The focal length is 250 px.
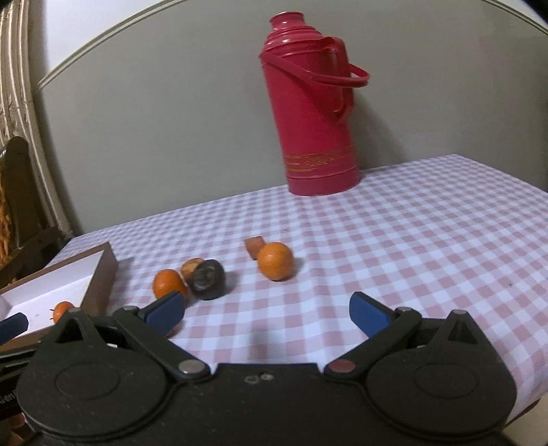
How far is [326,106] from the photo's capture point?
0.380 m

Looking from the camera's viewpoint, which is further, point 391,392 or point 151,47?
point 151,47

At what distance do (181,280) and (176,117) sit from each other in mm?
443

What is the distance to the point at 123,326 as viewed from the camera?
0.073m

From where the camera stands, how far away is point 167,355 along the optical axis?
61 millimetres

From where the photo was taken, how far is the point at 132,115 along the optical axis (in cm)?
52.6

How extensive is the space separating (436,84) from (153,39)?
2.317 ft

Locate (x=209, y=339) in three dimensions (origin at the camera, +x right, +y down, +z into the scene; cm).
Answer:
(-5.0, 9.1, 20.1)

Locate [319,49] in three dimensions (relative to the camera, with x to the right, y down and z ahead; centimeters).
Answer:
(8.6, -30.6, 34.3)

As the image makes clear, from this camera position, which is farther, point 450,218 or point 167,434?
point 450,218

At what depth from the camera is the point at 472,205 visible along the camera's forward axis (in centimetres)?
28.3

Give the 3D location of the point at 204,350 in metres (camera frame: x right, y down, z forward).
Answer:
(-0.051, 0.096, 0.190)

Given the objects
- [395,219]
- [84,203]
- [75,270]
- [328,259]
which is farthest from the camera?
[84,203]

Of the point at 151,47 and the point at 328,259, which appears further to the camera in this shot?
the point at 151,47

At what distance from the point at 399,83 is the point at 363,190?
0.311 meters

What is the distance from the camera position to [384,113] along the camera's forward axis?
50.1cm

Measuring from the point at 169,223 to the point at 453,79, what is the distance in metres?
0.783

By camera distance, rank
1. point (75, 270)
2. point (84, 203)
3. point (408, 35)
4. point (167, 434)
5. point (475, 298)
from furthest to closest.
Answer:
point (84, 203), point (408, 35), point (75, 270), point (475, 298), point (167, 434)

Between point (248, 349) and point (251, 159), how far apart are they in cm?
46.0

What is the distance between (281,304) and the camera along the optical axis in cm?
22.3

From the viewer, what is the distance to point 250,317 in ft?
0.712

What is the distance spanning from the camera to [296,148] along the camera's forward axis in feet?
1.422

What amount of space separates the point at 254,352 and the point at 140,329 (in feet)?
0.412
